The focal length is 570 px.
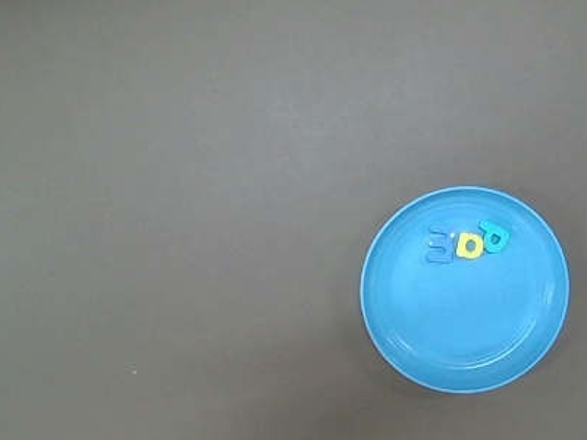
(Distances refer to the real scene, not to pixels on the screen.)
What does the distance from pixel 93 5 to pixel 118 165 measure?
15.0 cm

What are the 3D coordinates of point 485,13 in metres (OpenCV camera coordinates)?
(0.180, -0.193, 0.529)

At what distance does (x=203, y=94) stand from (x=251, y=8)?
0.092 meters

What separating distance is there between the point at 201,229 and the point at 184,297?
69 mm

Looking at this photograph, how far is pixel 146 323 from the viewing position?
0.578 meters

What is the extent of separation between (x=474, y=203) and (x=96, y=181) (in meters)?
0.364

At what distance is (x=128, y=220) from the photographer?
577 millimetres

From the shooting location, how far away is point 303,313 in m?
0.559

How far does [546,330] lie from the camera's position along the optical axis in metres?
0.512

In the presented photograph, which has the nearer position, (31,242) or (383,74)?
(383,74)

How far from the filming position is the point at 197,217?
22.37 inches

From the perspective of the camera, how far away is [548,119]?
525mm

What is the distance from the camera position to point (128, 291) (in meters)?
0.579

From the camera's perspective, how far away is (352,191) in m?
0.550

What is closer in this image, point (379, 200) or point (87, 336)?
point (379, 200)

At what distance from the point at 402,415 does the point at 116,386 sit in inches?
11.37

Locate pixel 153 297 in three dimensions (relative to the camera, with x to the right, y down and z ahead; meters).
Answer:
(-0.136, 0.077, 0.576)

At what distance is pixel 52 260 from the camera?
58.7cm

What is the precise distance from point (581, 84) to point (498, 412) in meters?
0.331

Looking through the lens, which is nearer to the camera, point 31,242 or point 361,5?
point 361,5

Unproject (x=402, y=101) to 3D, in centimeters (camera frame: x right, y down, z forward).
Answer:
(10.4, -11.2, 54.1)
